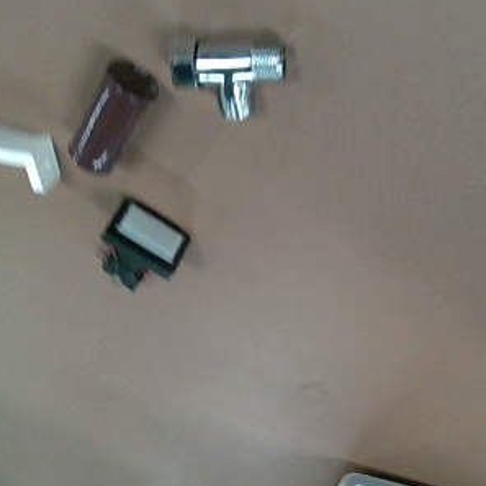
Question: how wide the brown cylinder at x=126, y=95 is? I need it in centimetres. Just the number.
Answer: 2.5

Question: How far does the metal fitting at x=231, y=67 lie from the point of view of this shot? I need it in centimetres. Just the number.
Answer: 32.0

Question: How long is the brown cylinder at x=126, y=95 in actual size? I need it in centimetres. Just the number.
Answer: 6.5

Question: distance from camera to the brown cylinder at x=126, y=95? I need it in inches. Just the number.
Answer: 13.1

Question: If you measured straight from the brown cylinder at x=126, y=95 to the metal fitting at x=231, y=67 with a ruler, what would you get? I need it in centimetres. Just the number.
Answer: 5.9

